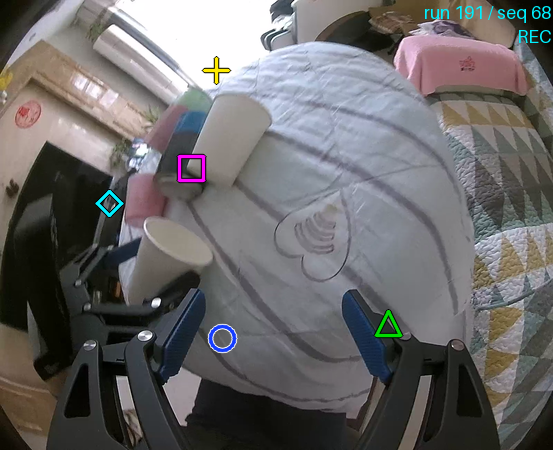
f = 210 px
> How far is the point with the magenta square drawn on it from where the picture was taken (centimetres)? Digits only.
18.5
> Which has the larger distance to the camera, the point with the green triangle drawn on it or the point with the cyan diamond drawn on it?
point with the cyan diamond drawn on it
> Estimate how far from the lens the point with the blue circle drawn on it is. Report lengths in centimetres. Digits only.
16.3
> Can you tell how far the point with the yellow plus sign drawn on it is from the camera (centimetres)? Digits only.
223.9
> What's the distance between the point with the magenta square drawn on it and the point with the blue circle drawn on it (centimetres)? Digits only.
15.6
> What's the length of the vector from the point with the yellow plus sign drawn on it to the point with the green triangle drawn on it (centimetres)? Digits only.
332.3
